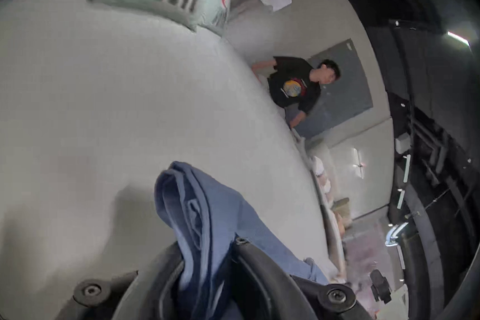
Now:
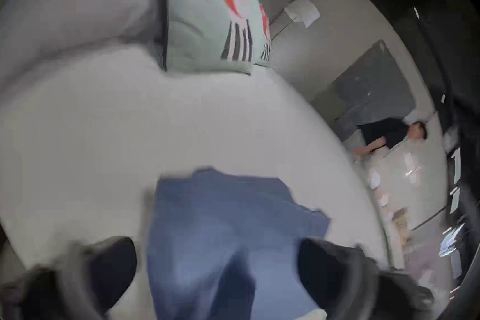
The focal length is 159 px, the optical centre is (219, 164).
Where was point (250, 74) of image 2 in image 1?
[194, 30]
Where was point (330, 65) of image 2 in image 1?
[291, 51]
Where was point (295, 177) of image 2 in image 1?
[215, 121]
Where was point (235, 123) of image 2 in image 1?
[147, 52]
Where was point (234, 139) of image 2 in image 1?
[138, 63]
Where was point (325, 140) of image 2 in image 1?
[268, 110]
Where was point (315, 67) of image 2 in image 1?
[274, 50]
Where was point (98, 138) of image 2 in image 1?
out of view
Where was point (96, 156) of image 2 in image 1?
out of view
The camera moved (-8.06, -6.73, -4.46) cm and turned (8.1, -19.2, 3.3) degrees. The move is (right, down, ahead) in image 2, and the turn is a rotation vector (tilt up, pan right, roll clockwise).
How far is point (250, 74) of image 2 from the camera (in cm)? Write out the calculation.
In image 1: (194, 30)
Lens distortion: too large to triangulate
Depth: about 56.8 cm
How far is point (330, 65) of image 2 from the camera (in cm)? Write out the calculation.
In image 1: (291, 51)
Lens distortion: too large to triangulate
Depth: about 181.5 cm
